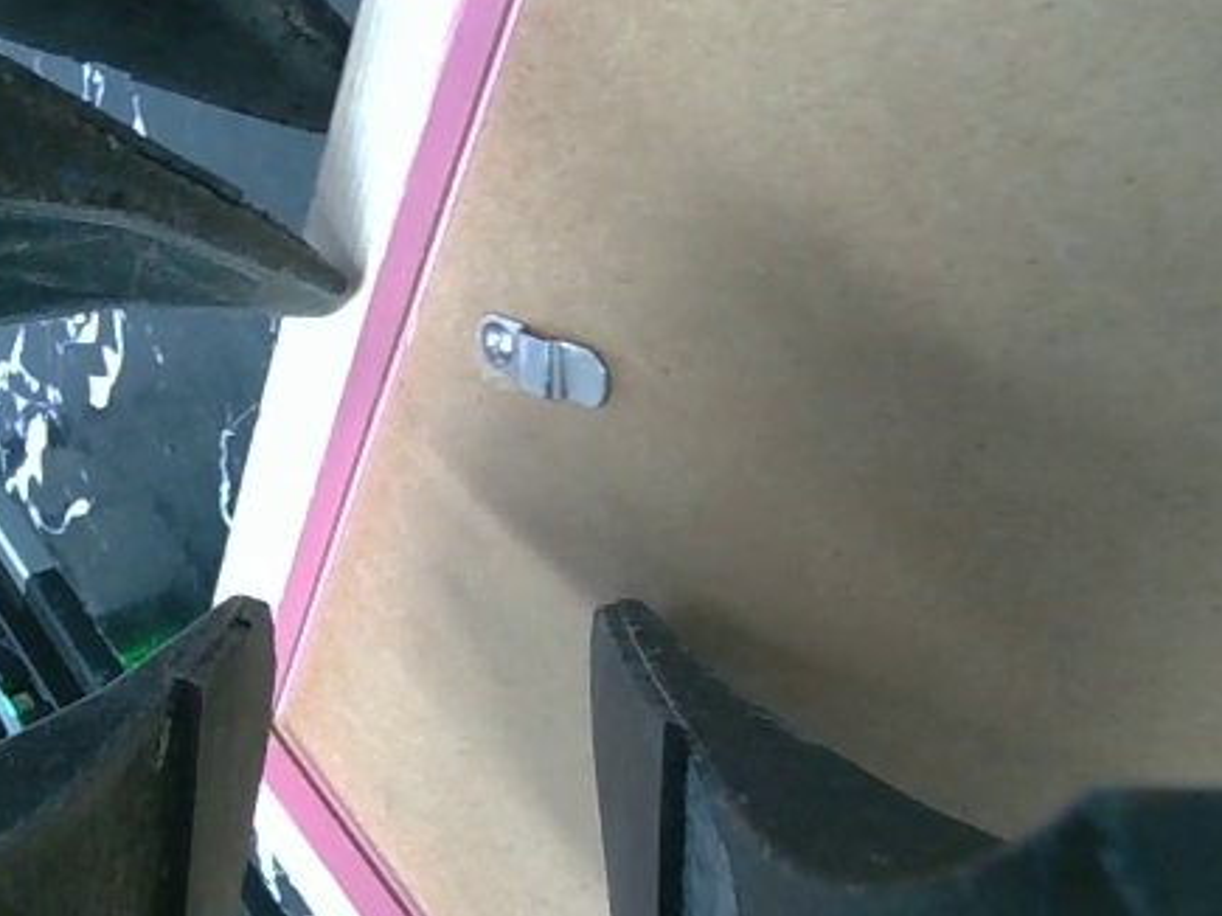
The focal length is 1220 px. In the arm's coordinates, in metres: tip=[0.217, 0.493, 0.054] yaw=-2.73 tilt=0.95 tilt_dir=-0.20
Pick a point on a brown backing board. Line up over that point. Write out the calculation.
Brown backing board: pixel (1077, 158)
Going straight down, the gripper lands at: (550, 570)
Error right in the image ≈ 0.059 m
Error up in the image ≈ 0.059 m
Image right, in the arm's axes = (cos(yaw), sin(yaw)) = (cos(-2.73), sin(-2.73)) = (-0.916, -0.400)
Image up, in the arm's axes = (-sin(yaw), cos(yaw)) = (0.400, -0.916)
Move = error right × image right + error up × image up = 0.059 × (-0.916, -0.400) + 0.059 × (0.400, -0.916) = (-0.030, -0.078) m
Target = tip + move = (0.217, 0.493) + (-0.030, -0.078) = (0.187, 0.415) m
Length of the move = √((-0.030)² + (-0.078)²) = 0.084 m
Lined up before the move (within 0.02 m)? 0.084 ≥ 0.02, so no
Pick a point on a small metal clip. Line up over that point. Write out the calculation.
Small metal clip: pixel (557, 369)
Going straight down, the gripper lands at: (550, 570)
Error right in the image ≈ 0.003 m
Error up in the image ≈ 0.028 m
Image right, in the arm's axes = (cos(yaw), sin(yaw)) = (cos(-2.73), sin(-2.73)) = (-0.916, -0.400)
Image up, in the arm's axes = (-sin(yaw), cos(yaw)) = (0.400, -0.916)
Move = error right × image right + error up × image up = 0.003 × (-0.916, -0.400) + 0.028 × (0.400, -0.916) = (0.008, -0.027) m
Target = tip + move = (0.217, 0.493) + (0.008, -0.027) = (0.225, 0.466) m
Length of the move = √(0.008² + (-0.027)²) = 0.028 m
Lined up before the move (within 0.02 m)? 0.028 ≥ 0.02, so no
